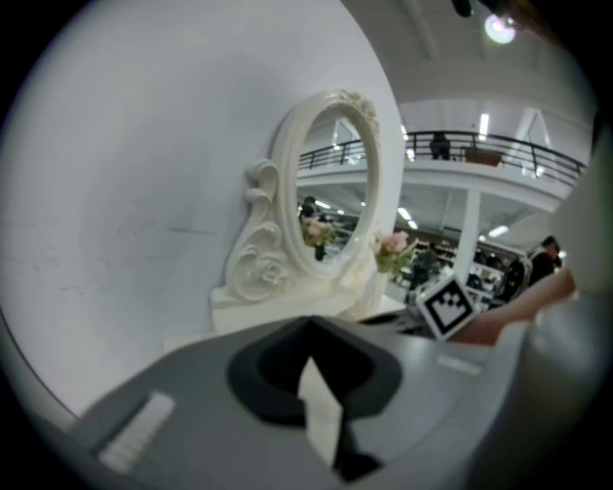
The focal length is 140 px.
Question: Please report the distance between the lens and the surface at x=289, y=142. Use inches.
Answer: About 10.7 inches.

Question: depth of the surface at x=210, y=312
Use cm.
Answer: Estimated at 27.9 centimetres.

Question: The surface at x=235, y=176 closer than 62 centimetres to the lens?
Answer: Yes.

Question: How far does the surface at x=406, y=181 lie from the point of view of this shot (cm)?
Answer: The depth is 240.4 centimetres.

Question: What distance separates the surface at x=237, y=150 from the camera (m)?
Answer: It's roughly 0.247 metres from the lens.

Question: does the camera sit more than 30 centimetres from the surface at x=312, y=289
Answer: Yes.

